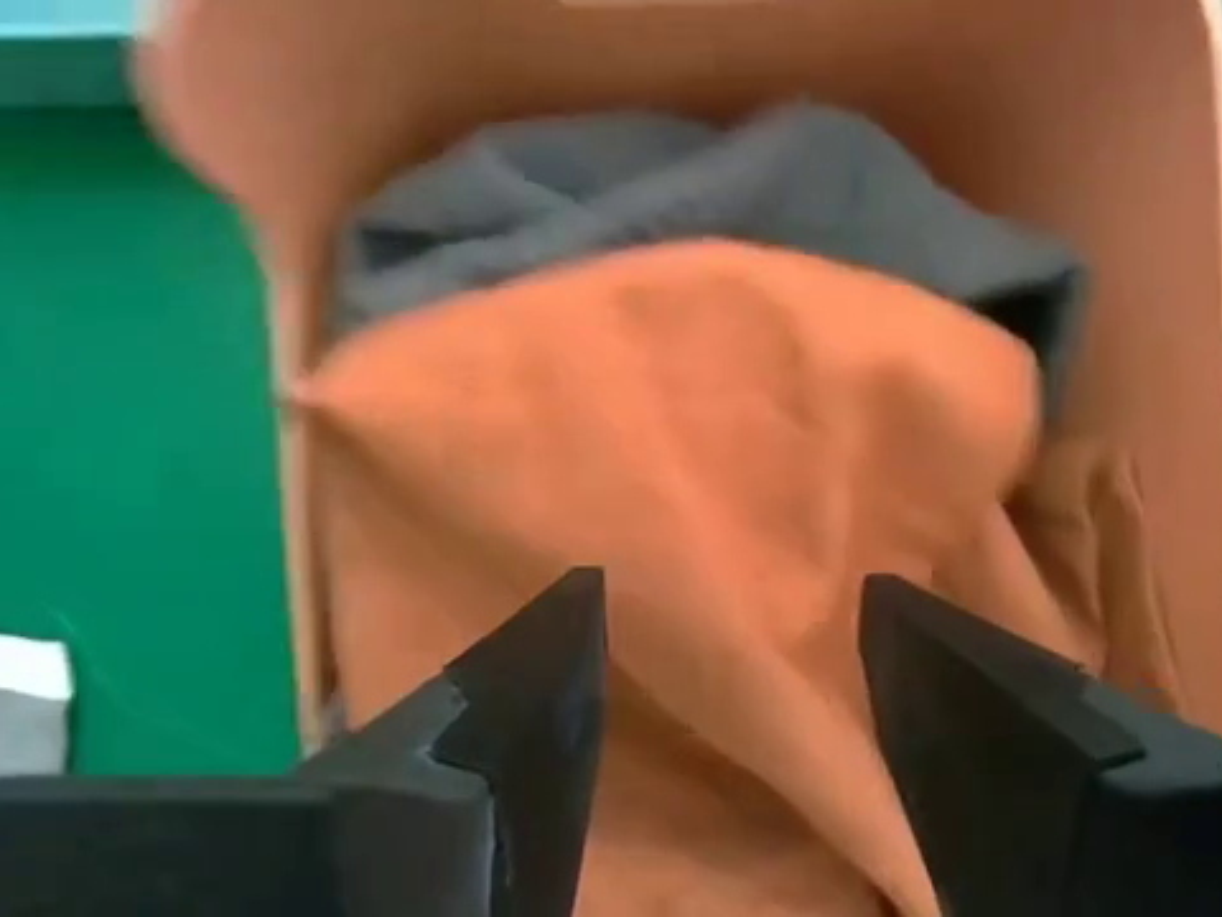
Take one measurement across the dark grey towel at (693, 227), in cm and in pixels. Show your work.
Actual size ≈ 15.2 cm
Opposite edges: (376, 197), (1078, 265)
Size in the image = √((1078 - 376)² + (265 - 197)²) = 705 px
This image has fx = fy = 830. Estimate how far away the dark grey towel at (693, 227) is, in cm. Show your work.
Distance from the camera = focal length × actual size / size in the image = 830 × 15.2 / 705 = 17.9 cm
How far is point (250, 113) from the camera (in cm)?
15.0
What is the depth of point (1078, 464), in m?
0.166
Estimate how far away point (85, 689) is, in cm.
26.1
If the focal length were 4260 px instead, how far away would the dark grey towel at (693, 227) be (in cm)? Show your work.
Distance from the camera = focal length × actual size / size in the image = 4260 × 15.2 / 705 = 91.8 cm
